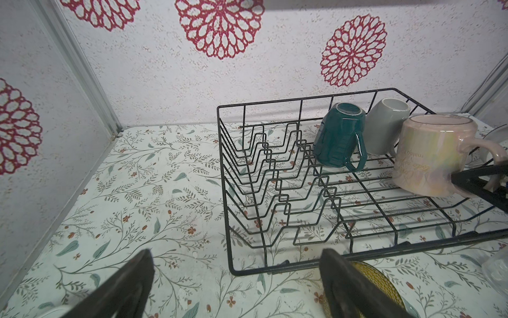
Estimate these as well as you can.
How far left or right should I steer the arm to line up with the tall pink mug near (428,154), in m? Right 0.305 m
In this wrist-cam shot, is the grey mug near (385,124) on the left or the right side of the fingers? Right
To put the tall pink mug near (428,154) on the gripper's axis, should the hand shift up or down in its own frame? Down
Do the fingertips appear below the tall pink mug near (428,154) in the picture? Yes
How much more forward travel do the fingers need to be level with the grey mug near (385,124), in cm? Roughly 29.5 cm
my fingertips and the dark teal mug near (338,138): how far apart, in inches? Roughly 13.1 in
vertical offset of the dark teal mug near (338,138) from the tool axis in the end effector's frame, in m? Down 0.039 m
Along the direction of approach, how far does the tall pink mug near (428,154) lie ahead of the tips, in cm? Roughly 19.8 cm
